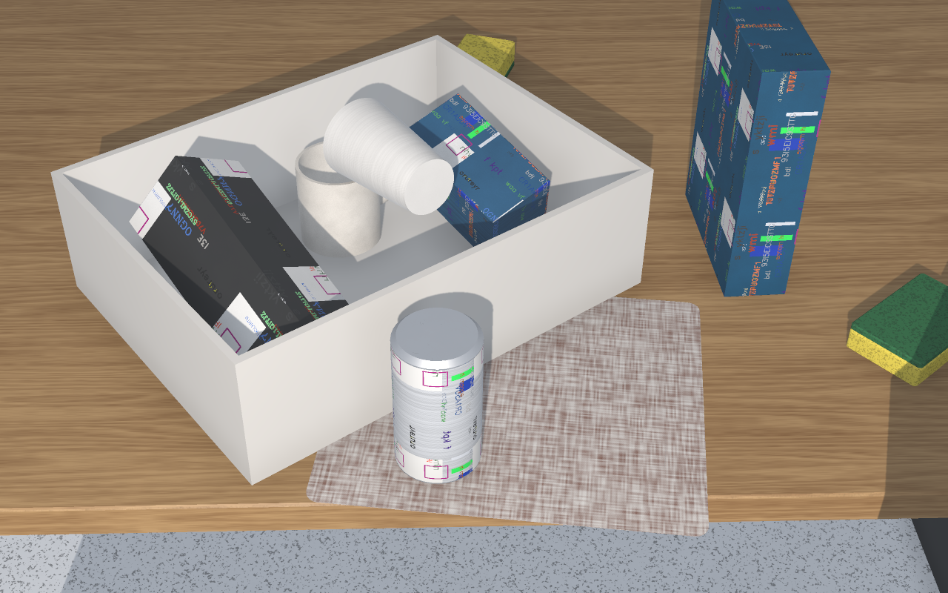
The camera sees the mug at 335,208 at a depth of 1.14 m.
The range from the camera to the box at 755,141 is 1.04 m.
Looking through the camera, pixel 92,235 is about 1.04 m away.
Taking depth into account, the box at 755,141 and the mug at 335,208 are 0.37 m apart.
In terms of distance to the camera, between the cup at 386,156 and the can at 437,394 the larger belongs to the cup.
Of pixel 575,53 and pixel 226,181, the one farther from the camera is pixel 575,53.
Along the camera's viewing axis, pixel 365,483 is 0.96 m out.
From where the picture was taken, pixel 179,238 is about 1.01 m away.
